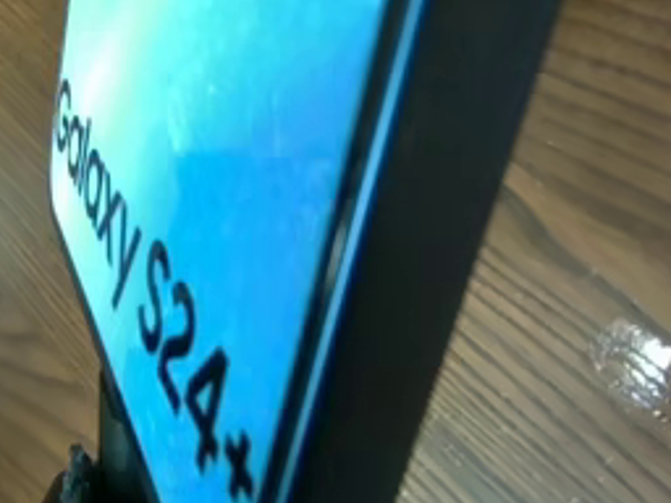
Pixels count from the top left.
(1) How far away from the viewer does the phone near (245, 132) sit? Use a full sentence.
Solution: The estimated depth of the phone near (245, 132) from the camera is 7 cm.
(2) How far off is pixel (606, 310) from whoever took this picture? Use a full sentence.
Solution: From the viewpoint of this photo, pixel (606, 310) is 24 cm away.
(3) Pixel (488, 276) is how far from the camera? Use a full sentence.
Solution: Along the camera's viewing axis, pixel (488, 276) is 26 cm out.
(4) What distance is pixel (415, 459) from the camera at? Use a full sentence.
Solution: From the lens, pixel (415, 459) is about 27 cm away.
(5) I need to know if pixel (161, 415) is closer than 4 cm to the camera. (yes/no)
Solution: no
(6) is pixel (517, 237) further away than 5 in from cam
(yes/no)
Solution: yes
